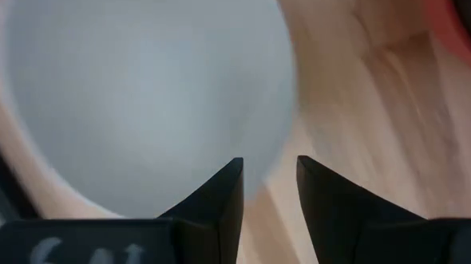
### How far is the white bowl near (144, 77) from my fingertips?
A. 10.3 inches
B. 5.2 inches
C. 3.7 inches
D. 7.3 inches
B. 5.2 inches

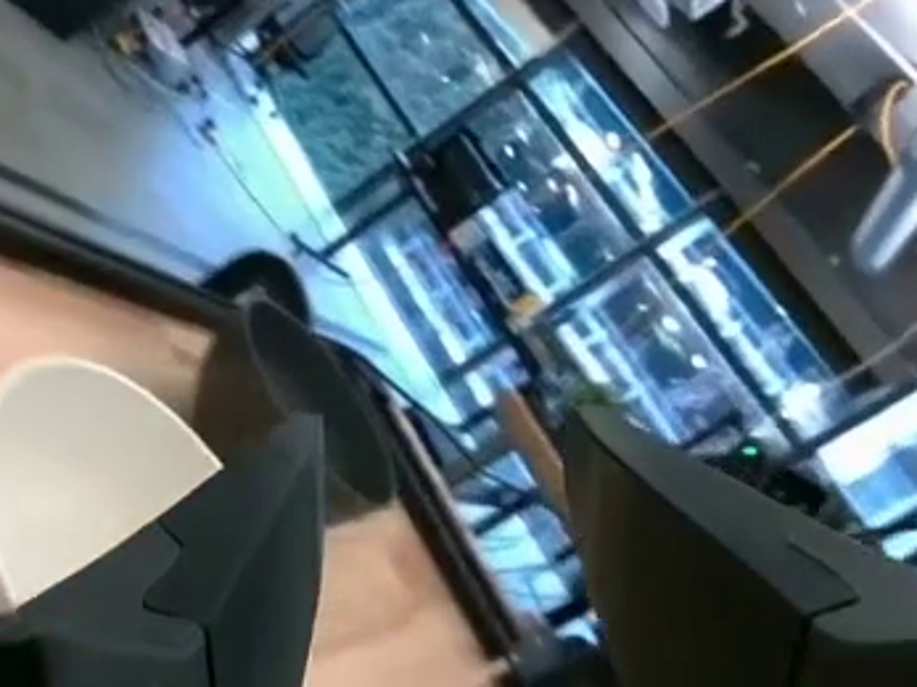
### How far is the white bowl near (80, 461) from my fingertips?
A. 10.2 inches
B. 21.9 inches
A. 10.2 inches

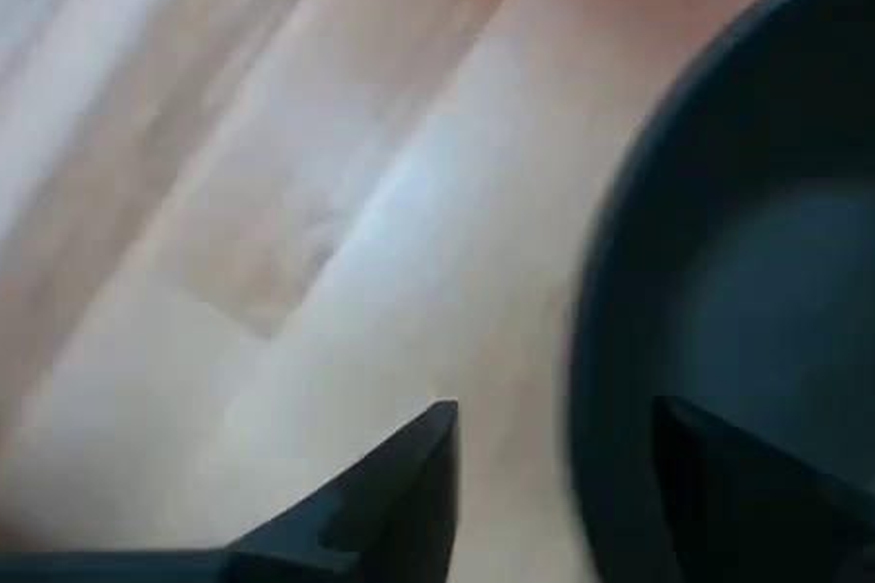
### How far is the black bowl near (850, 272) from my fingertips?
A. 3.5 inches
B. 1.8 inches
A. 3.5 inches

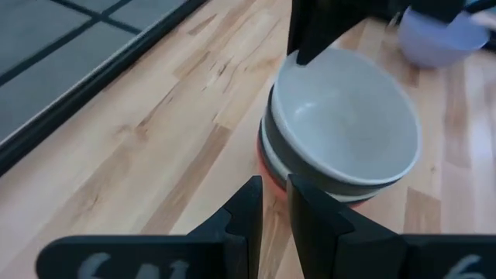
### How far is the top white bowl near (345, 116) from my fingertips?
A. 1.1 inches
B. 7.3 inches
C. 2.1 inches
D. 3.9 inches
B. 7.3 inches

